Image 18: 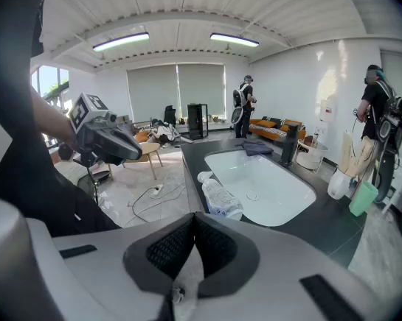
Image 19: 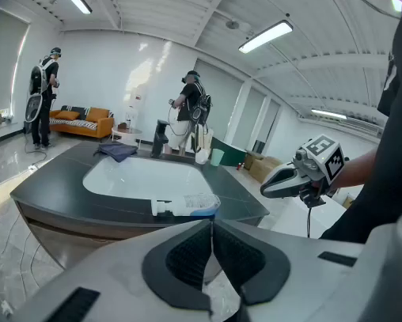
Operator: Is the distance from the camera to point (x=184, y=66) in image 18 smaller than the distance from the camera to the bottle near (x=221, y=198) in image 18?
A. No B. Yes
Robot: A
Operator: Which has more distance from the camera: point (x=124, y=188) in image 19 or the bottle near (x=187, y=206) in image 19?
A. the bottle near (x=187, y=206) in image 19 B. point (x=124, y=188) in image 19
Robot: B
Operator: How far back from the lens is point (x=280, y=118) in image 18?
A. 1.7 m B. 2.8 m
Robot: B
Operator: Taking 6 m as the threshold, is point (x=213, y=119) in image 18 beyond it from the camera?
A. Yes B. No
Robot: B
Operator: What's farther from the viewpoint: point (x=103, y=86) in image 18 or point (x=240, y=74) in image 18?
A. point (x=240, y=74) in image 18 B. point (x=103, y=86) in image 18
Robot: A
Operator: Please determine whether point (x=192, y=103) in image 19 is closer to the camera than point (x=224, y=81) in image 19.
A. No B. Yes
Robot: B
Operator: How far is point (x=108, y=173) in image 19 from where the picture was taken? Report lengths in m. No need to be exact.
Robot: 0.4 m.
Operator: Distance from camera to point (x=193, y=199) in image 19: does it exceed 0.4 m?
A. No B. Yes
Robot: A
